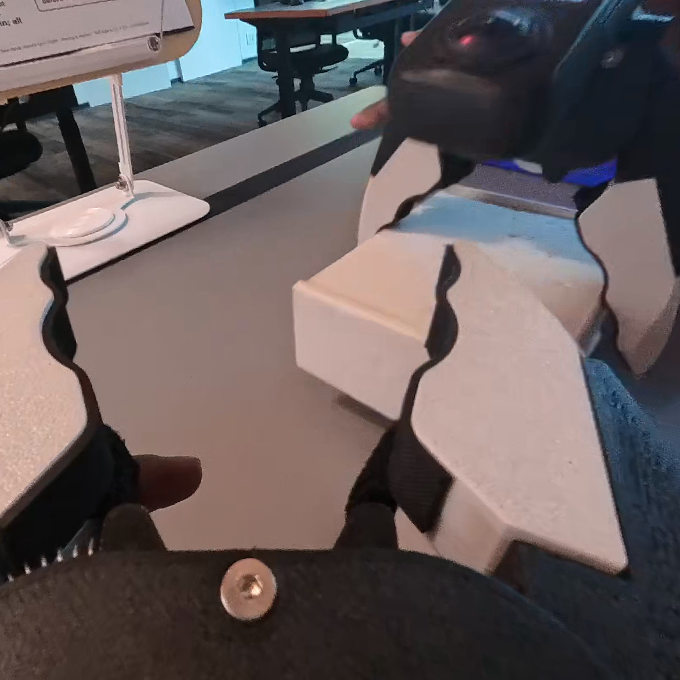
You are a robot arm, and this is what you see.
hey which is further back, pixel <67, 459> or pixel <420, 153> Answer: Pixel <420, 153> lies farther out.
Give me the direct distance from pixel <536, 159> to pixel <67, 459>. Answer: Estimated: 0.198 metres.
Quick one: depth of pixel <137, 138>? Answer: Roughly 3.113 metres from the viewpoint.
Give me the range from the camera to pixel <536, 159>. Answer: I'd estimate 0.196 metres.
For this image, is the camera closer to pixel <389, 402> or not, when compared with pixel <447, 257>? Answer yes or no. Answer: No.
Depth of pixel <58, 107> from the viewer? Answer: It's roughly 1.325 metres from the lens.
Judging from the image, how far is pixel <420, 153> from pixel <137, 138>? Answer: About 3.575 metres.
